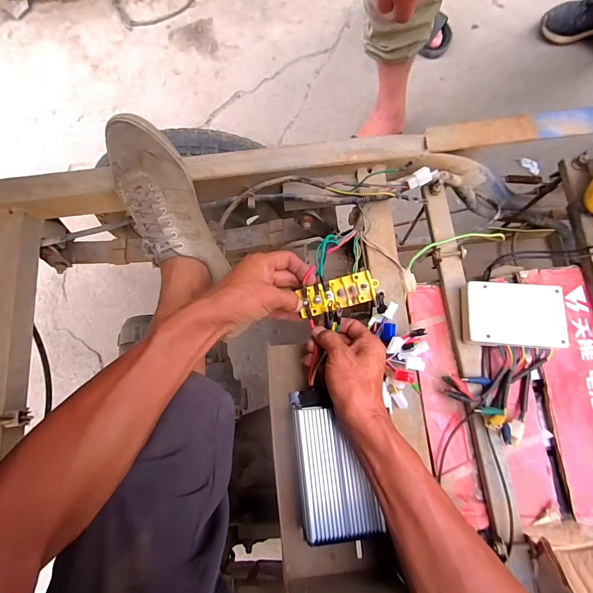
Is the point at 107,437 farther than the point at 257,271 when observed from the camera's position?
No

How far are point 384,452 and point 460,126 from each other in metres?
0.433

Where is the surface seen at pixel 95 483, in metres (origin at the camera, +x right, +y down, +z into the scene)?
(-0.157, 0.145, 0.247)

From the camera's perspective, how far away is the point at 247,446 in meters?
0.628

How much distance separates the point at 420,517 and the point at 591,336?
1.133ft

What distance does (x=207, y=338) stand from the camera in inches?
13.20

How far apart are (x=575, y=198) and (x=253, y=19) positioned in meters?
1.107

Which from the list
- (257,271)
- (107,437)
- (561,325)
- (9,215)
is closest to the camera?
(107,437)

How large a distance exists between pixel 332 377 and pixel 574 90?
1161mm

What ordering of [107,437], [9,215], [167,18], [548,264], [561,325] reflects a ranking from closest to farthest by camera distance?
[107,437] < [561,325] < [9,215] < [548,264] < [167,18]

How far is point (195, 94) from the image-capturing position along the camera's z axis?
1046mm

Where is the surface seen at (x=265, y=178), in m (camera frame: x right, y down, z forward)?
(-0.045, -0.168, 0.476)

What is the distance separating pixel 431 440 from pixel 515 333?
0.170 m

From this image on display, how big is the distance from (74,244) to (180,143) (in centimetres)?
30.6

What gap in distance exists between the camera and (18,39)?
3.791 ft

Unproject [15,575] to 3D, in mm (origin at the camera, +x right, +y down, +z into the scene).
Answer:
(-183, 182, 204)

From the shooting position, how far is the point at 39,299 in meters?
0.952

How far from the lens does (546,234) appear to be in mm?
655

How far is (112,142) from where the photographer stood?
1.357 ft

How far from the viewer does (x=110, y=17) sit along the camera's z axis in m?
1.126

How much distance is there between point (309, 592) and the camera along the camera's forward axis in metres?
0.368

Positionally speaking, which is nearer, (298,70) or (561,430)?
(561,430)

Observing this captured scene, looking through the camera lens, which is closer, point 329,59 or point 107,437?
point 107,437
